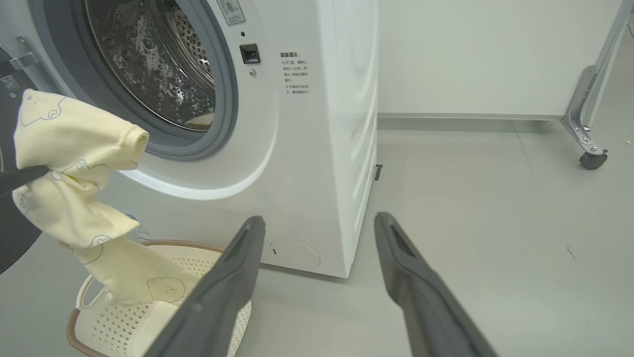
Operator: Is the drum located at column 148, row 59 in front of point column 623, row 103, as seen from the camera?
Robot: yes
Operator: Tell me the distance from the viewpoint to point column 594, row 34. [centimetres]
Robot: 71.6 centimetres
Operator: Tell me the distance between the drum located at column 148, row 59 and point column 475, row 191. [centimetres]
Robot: 88.2 centimetres
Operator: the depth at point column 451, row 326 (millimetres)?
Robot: 64 millimetres
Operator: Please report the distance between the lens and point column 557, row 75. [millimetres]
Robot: 797 millimetres
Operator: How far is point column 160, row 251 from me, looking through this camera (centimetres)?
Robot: 59.1 centimetres
